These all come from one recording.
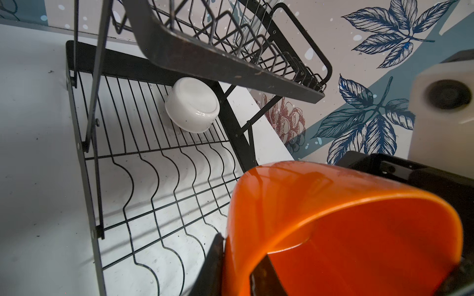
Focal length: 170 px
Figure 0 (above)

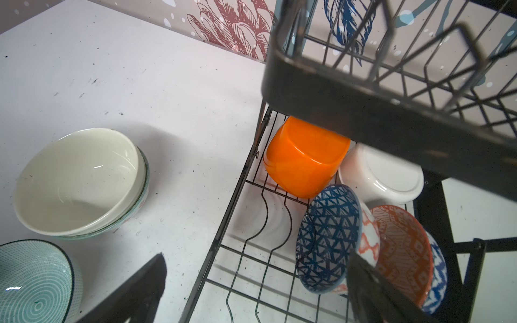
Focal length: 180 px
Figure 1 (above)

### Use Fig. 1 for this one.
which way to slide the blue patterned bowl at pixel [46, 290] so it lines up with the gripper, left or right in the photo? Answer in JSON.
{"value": "right"}

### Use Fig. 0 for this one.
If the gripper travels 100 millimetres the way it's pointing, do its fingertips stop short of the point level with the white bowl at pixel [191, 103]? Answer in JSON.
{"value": true}

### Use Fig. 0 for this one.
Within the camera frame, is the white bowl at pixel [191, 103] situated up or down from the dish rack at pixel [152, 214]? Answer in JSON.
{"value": "up"}

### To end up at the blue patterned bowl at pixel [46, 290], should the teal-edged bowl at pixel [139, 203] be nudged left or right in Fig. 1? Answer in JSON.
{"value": "left"}

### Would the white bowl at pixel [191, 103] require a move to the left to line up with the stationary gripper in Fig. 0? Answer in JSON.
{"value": false}

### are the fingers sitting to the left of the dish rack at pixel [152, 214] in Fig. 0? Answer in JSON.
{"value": false}

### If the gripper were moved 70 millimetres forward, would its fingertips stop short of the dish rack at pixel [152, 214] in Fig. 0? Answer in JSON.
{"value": true}

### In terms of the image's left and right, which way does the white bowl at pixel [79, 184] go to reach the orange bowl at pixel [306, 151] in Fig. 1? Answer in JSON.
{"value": "right"}

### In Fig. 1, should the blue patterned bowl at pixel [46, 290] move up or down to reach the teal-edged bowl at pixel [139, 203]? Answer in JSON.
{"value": "up"}

